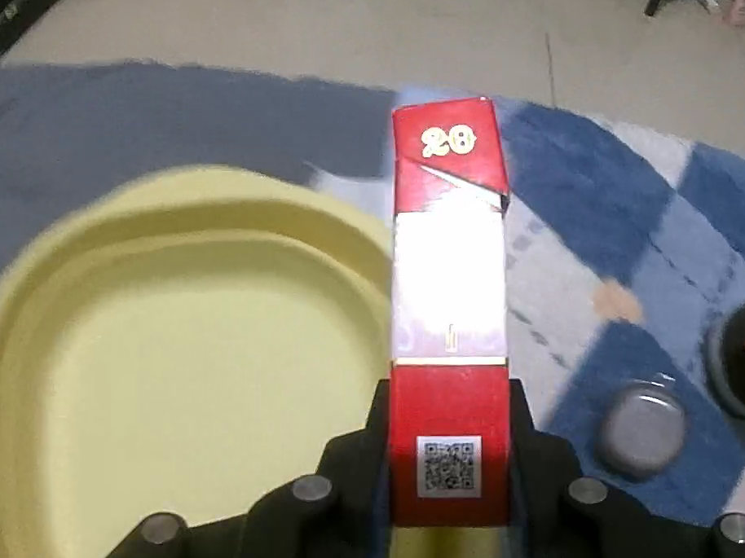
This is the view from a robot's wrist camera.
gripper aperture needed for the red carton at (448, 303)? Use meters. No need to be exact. ~0.02 meters
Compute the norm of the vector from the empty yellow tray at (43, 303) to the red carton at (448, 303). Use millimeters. ~225 millimeters
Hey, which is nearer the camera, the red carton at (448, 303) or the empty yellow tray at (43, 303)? the red carton
